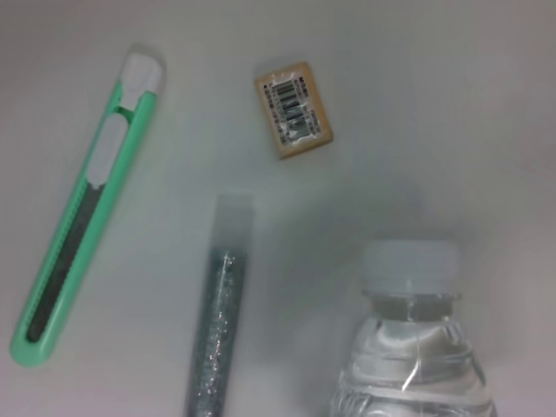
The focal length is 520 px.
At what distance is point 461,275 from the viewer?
0.205 m

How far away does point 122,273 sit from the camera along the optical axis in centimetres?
20.6

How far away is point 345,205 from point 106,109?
98mm

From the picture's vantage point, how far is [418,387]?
179 millimetres

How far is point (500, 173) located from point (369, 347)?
85mm

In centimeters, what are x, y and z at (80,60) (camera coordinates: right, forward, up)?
(-8.0, 20.8, 5.9)

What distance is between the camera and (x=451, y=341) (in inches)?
7.27

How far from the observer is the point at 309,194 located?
0.676ft

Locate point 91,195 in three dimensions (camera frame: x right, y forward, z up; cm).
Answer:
(-7.2, 19.9, 0.6)

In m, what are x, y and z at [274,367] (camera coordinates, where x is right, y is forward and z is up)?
(-0.003, 0.205, -0.061)

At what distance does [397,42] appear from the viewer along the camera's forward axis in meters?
0.207

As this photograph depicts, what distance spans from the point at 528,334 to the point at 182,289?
0.134 m

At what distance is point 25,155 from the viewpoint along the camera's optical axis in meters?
0.207

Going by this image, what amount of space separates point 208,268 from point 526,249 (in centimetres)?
12.3

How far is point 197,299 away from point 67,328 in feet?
0.169

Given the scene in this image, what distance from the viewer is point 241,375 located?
0.205m

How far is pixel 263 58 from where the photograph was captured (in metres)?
0.207
